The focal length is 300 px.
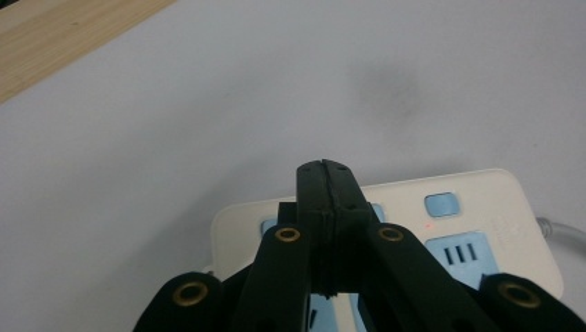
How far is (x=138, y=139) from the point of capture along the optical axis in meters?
0.179

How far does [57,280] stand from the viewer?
148mm

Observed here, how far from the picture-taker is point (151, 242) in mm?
159

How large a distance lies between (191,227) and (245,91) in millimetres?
93

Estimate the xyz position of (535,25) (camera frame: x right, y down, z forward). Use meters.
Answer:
(0.207, -0.119, 0.252)

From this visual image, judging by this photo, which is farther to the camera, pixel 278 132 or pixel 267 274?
pixel 278 132

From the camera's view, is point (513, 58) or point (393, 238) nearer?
point (393, 238)

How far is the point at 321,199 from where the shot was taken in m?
0.084

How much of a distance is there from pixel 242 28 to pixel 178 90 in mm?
68

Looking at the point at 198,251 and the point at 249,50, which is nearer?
the point at 198,251

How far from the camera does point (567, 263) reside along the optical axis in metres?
0.179

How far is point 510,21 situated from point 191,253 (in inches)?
12.06

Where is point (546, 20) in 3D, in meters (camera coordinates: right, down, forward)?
(0.219, -0.125, 0.256)

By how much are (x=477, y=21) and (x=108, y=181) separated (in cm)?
29.9

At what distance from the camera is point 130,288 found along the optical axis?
0.492 feet

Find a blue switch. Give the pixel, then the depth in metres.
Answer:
[441, 204], 0.152 metres

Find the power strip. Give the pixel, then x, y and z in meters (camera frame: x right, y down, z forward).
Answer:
[469,228], at (0.089, 0.032, 0.150)

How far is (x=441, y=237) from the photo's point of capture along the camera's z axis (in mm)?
146

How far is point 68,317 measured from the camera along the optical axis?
14.3 centimetres
